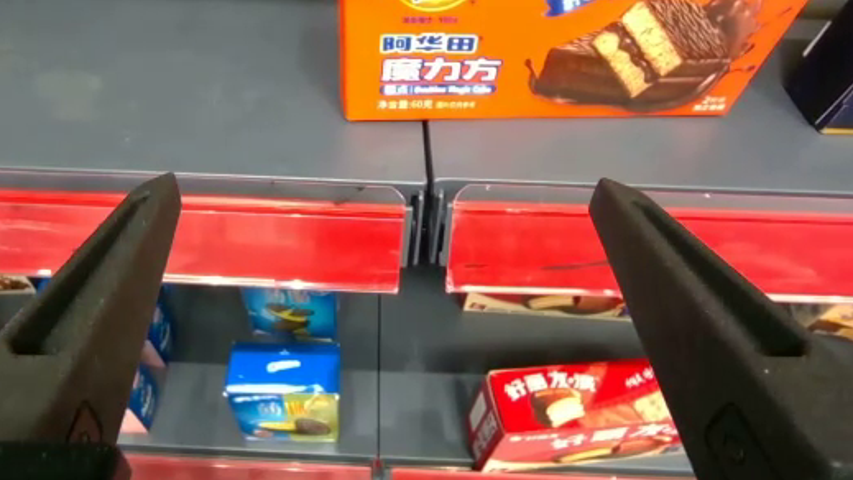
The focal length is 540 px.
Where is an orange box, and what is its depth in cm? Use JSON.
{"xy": [526, 15], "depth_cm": 22.5}
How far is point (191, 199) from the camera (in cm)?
23.2
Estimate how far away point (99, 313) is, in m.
0.083
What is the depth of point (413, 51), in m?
0.235
